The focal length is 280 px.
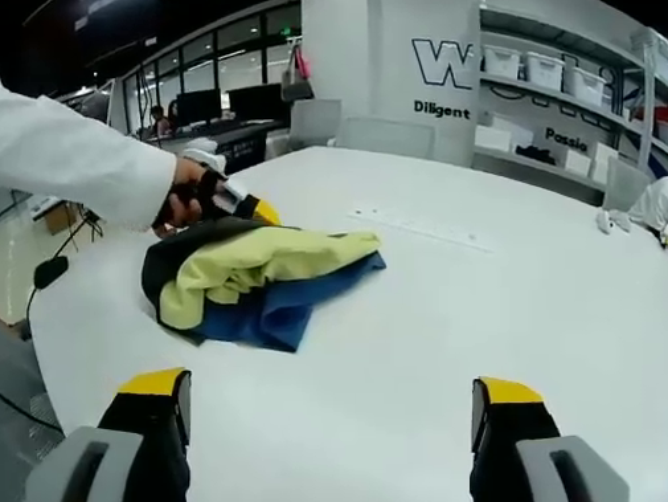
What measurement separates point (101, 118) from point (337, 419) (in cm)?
83.4

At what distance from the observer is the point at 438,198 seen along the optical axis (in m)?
0.634

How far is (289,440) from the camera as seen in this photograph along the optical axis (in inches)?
7.19

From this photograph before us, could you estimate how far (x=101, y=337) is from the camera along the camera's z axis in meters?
0.250

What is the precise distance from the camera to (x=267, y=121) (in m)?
2.470

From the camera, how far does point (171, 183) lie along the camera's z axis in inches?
10.74

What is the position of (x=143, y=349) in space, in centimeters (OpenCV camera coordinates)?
(-21.5, 11.2, 24.9)

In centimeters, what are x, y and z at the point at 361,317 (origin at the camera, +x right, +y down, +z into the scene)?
(3.2, 7.5, 30.8)

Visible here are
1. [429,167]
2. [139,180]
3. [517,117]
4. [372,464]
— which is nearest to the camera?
[372,464]

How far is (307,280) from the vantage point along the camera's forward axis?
32.2 centimetres

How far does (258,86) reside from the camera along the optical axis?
2.907 meters

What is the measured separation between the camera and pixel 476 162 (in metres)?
2.118

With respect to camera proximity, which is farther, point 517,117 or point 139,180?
point 517,117

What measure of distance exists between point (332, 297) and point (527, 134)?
2.279 metres

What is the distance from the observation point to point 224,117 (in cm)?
309.3

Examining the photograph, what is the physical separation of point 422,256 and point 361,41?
244.6 cm

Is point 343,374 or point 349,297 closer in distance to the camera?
point 343,374

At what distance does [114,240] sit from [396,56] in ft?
8.870

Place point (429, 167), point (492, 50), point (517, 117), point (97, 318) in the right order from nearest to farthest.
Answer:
point (97, 318) < point (429, 167) < point (492, 50) < point (517, 117)

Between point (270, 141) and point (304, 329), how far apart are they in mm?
2270

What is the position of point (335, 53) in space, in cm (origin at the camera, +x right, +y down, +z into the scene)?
(3.4, -182.8, 212.4)

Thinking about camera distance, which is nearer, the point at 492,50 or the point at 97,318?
the point at 97,318

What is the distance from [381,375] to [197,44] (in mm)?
5302
